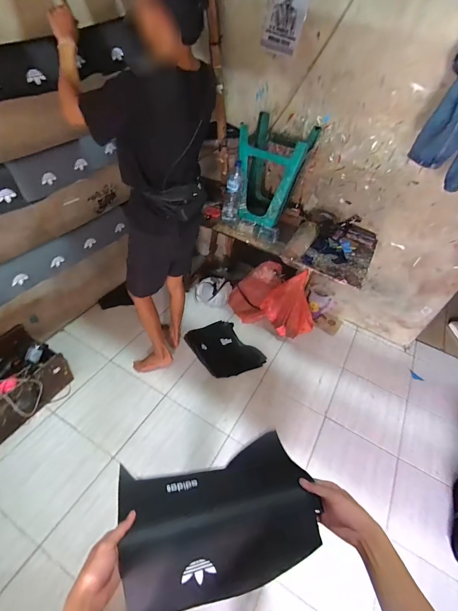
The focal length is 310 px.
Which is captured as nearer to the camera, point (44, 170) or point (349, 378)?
point (44, 170)

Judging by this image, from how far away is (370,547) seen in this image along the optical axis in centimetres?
49.8

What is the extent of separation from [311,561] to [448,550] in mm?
609

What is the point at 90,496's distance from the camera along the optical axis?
1.300 metres

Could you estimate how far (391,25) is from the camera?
1.490m

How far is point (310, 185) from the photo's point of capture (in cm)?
197.6

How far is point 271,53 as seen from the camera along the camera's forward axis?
5.651 feet

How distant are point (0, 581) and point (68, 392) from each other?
76.3 cm

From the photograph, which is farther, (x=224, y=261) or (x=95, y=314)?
(x=224, y=261)

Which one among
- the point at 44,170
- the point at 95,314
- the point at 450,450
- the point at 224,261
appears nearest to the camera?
the point at 44,170

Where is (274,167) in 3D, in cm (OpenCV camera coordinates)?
(27.8, -86.3, 203.1)

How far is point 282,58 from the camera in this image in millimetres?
1722

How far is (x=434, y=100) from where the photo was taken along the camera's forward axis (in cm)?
155.7

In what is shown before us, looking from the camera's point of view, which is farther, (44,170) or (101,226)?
(101,226)

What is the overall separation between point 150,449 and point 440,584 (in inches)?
54.58

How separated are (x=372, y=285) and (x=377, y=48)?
48.51 inches

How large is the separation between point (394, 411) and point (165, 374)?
1313 mm

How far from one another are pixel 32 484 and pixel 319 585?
1.258 metres

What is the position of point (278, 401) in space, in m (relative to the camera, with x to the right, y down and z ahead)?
(0.265, 0.528, 1.696)

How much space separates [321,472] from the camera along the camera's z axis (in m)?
1.543

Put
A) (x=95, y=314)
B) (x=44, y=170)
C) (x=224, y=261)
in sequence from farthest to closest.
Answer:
(x=224, y=261)
(x=95, y=314)
(x=44, y=170)

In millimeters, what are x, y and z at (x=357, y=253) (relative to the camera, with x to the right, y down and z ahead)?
(723, -290, 1832)

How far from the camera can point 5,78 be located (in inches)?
37.19
